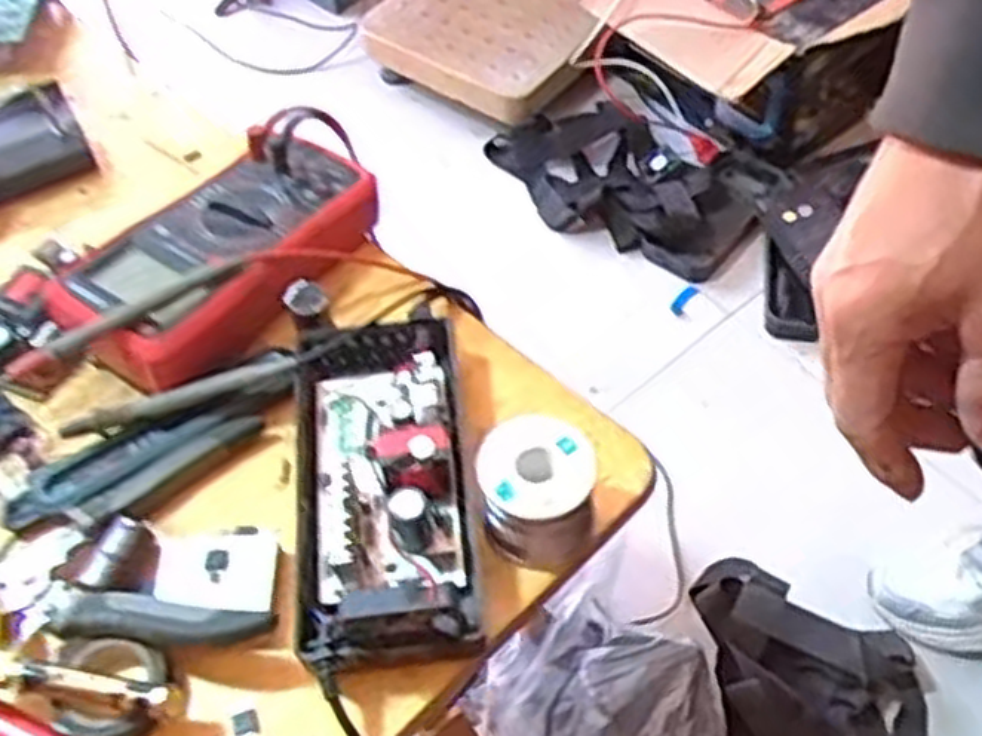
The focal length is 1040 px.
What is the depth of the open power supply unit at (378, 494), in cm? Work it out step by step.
Endpoints: (365, 329), (396, 661)
Physical span: about 15.9 cm
Span in pixels = sqrt((396 - 365)^2 + (661 - 329)^2) = 333 px
Distance = focal length * physical span / span in pixels = 1040 * 15.9 / 333 = 49.7 cm
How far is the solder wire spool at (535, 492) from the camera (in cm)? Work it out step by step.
Endpoints: (535, 414), (535, 569)
Physical span: about 7.3 cm
Span in pixels = 569 - 414 = 155 px
Distance = focal length * physical span / span in pixels = 1040 * 7.3 / 155 = 49.0 cm
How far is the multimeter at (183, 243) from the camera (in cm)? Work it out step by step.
Endpoints: (91, 353), (365, 169)
Physical span: about 18.4 cm
Span in pixels = sqrt((365 - 91)^2 + (353 - 169)^2) = 330 px
Distance = focal length * physical span / span in pixels = 1040 * 18.4 / 330 = 58.0 cm
